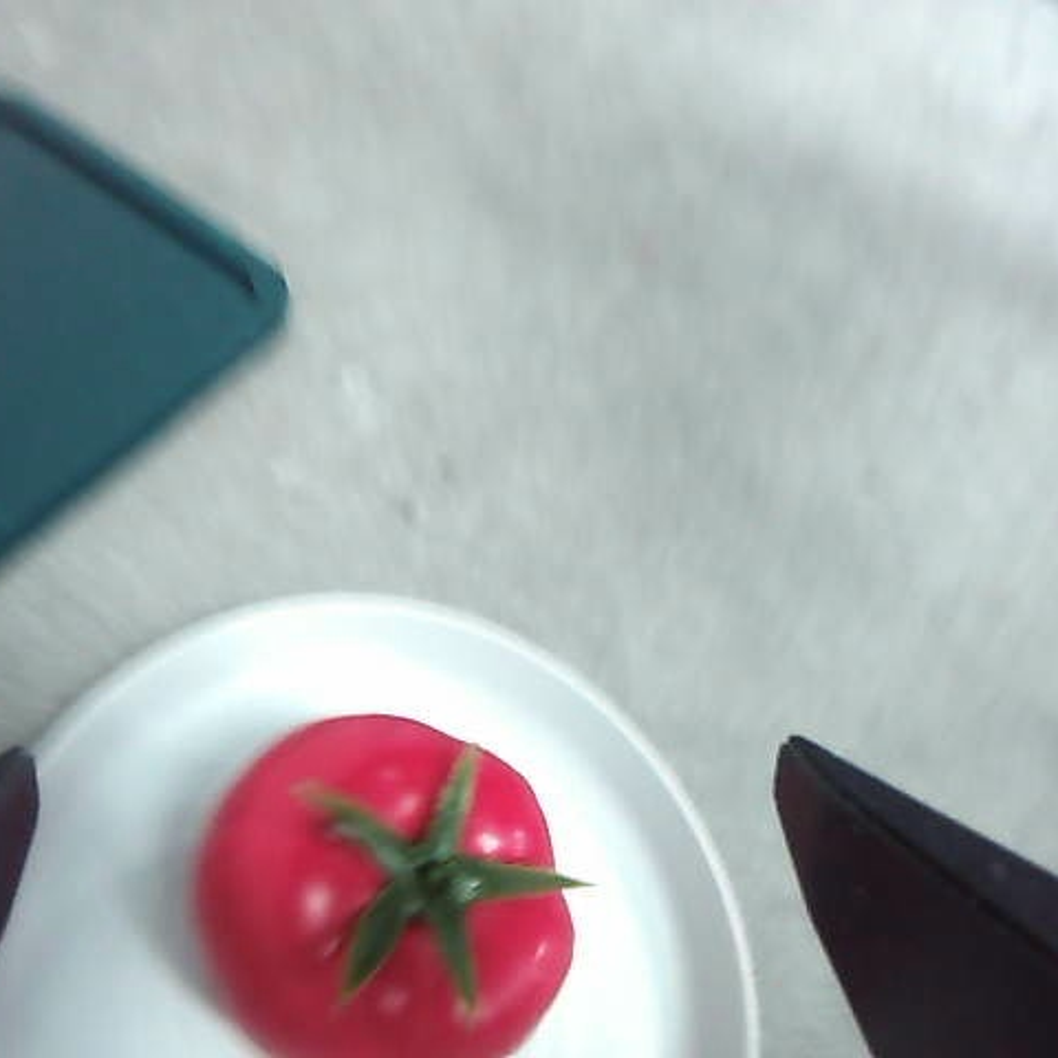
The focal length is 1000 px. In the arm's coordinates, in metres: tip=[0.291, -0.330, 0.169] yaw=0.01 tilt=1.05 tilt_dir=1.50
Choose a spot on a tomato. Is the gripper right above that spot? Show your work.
Tomato: at (373, 926)
Where the gripper would land: (351, 975)
Error right in the picture ≈ 0.004 m
Error up in the picture ≈ 0.008 m
Picture right, in the arm's axes = (cos(yaw), sin(yaw)) = (cos(0.01), sin(0.01)) = (1.000, 0.010)
Picture up, in the arm's axes = (-sin(yaw), cos(yaw)) = (-0.010, 1.000)
Move = error right · picture right + error up · picture up = 0.004 · (1.000, 0.010) + 0.008 · (-0.010, 1.000) = (0.004, 0.008) m
New position = tip + move = (0.291, -0.330) + (0.004, 0.008) = (0.295, -0.322) m
Distance to move = √(0.004² + 0.008²) = 0.009 m
Lined up (within 0.02 m)? 0.009 < 0.02, so yes
